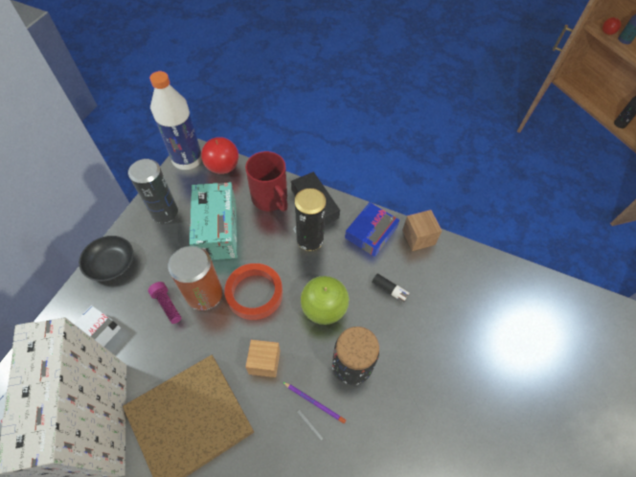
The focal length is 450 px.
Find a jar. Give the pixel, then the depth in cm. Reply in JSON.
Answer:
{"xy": [355, 355], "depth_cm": 66.4}

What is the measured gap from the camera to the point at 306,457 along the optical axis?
0.682 meters

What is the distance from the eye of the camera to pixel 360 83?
221.1 cm

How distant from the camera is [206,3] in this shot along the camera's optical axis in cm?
251.2

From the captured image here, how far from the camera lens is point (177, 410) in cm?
69.4

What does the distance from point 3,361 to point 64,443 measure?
1.095 ft

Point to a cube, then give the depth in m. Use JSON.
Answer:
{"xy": [262, 358], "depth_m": 0.716}

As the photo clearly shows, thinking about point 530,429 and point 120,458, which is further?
point 530,429

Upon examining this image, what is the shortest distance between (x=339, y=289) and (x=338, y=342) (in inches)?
4.17

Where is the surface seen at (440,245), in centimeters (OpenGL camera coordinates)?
(24.3, -1.4, -88.5)

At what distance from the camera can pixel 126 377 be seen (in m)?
0.742

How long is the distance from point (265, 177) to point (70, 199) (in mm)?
651

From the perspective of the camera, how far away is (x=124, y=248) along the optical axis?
2.821ft

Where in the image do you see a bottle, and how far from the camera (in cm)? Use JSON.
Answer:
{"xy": [174, 124], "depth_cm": 86.3}

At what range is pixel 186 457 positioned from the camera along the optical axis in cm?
65.9

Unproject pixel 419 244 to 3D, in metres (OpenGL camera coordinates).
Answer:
(0.196, -0.012, -0.862)

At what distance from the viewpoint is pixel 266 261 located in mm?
859

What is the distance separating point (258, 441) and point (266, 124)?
1597 millimetres

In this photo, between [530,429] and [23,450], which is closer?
[23,450]

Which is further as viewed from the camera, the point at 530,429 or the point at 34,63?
the point at 34,63
